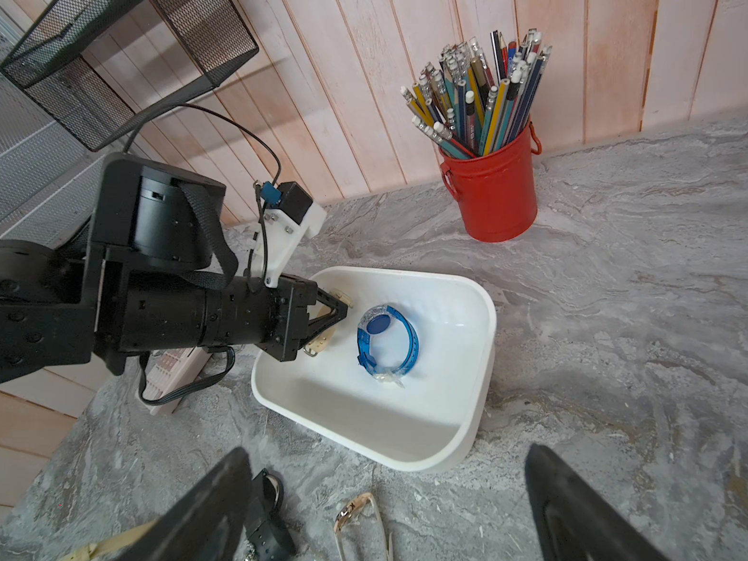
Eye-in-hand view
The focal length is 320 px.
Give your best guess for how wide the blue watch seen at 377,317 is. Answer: 0.078 m.
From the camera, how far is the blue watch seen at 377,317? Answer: 0.367 m.
